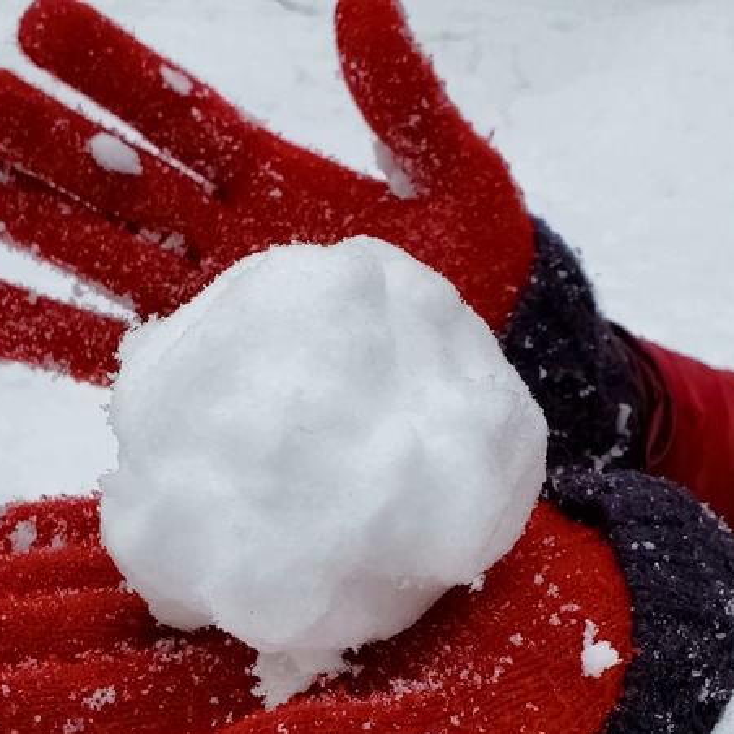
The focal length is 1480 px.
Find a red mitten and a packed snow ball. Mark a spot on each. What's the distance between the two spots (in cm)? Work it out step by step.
Red mitten: at (163, 694), depth ≈ 31.9 cm
Packed snow ball: at (315, 455), depth ≈ 31.9 cm
Gap in the image plane ≈ 6.1 cm
Depth gap = 31.9 − 31.9 = 0.0 cm
Distance = √(gap in the image plane² + depth gap²) = √(6.1² + 0.0²) = 6.1 cm
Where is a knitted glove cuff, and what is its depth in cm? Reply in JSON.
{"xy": [681, 666], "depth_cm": 29.5}
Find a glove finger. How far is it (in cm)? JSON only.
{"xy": [36, 716], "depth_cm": 30.4}
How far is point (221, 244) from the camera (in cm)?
37.8
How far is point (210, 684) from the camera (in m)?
0.33
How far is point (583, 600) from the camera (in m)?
0.31
